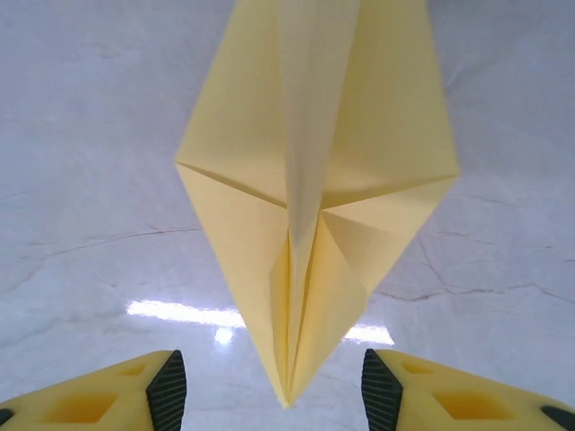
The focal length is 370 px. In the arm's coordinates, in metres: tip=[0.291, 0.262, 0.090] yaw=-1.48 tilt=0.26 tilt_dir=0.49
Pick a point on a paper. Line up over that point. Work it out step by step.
Paper: at (314, 160)
Spot straight below the gripper: (284, 304)
Gap right in the image ≈ 0.009 m
Gap up in the image ≈ 0.048 m
Image right, in the arm's axes = (cos(yaw), sin(yaw)) = (cos(-1.48), sin(-1.48)) = (0.091, -0.996)
Image up, in the arm's axes = (-sin(yaw), cos(yaw)) = (0.996, 0.091)
Move = gap right * image right + gap up * image up = 0.009 * (0.091, -0.996) + 0.048 * (0.996, 0.091) = (0.049, -0.005) m
Goal = tip + move = (0.291, 0.262) + (0.049, -0.005) = (0.340, 0.257) m
Length of the move = sqrt(0.049^2 + (-0.005)^2) = 0.049 m
Already lined up (within 0.02 m)? 0.049 >= 0.02, so no
